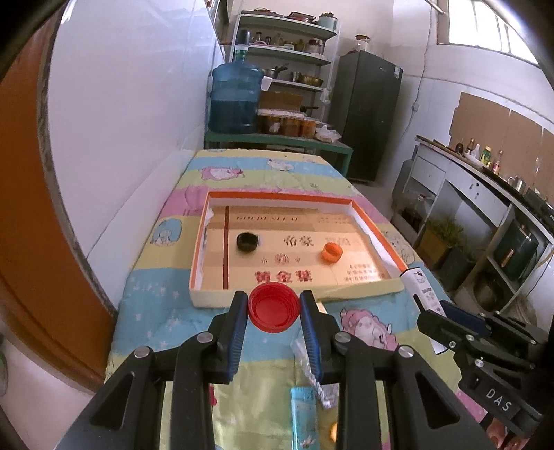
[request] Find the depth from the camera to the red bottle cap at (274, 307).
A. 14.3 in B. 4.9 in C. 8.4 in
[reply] B
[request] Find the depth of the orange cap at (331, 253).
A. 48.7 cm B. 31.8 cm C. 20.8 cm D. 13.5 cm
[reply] B
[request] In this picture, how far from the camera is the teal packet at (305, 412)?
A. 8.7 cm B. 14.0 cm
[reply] B
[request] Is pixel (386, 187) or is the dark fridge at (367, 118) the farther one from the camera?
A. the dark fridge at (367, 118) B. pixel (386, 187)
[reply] B
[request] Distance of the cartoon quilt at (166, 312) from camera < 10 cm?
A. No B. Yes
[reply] A
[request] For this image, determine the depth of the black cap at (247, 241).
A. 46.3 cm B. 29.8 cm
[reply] B
